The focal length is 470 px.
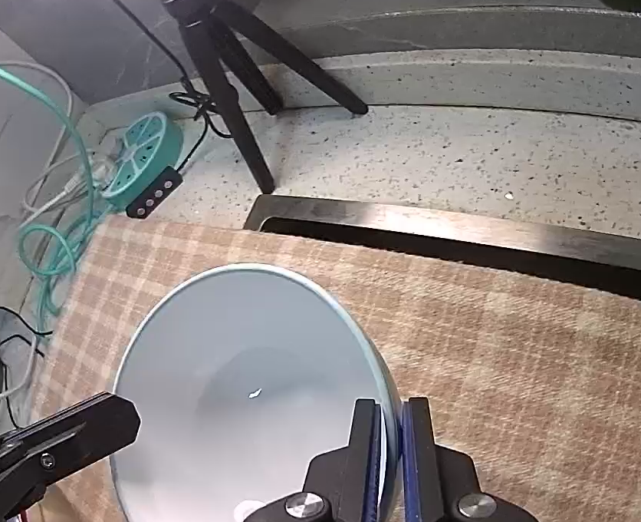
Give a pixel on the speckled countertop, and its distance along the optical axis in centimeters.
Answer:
(541, 156), 29.1 centimeters

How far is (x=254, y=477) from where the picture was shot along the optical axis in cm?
15.6

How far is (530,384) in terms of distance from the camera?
0.207 meters

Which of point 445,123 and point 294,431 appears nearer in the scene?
point 294,431

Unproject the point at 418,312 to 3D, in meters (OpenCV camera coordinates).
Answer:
(0.053, 0.028, 0.253)

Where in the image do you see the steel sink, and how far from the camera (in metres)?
(465, 232), 0.294 metres

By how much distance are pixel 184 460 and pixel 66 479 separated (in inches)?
11.11

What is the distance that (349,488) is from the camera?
3.31 inches

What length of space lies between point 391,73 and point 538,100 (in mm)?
112

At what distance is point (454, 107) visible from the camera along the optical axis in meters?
0.345

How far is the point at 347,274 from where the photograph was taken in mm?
285

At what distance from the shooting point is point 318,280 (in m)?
0.295

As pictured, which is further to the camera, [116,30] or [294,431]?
[116,30]

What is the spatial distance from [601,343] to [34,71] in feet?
2.343

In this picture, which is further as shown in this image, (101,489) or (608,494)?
(101,489)

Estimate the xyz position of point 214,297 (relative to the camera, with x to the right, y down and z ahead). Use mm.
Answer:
(-37, 12, 163)

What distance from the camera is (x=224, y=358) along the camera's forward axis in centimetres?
16.9

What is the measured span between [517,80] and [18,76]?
62.0cm

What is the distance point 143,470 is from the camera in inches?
6.19
